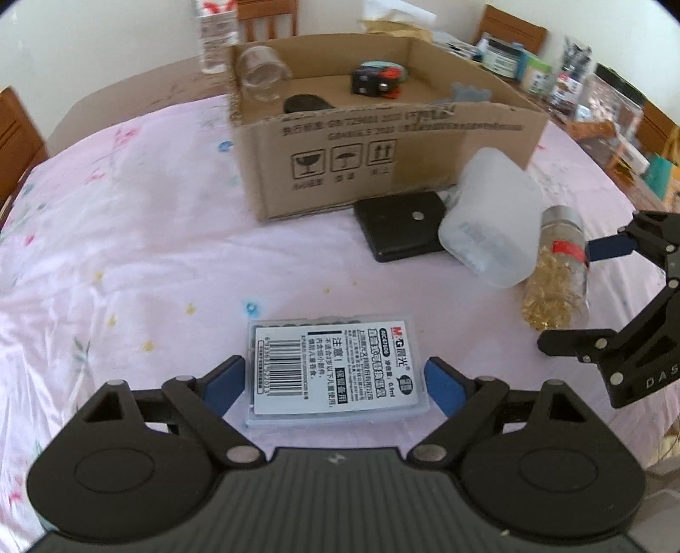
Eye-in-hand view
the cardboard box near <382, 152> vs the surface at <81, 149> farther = the surface at <81, 149>
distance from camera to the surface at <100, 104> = 37 centimeters
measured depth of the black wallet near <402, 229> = 20 centimeters
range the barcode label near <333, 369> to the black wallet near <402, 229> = 10 centimeters
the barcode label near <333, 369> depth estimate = 15 centimeters
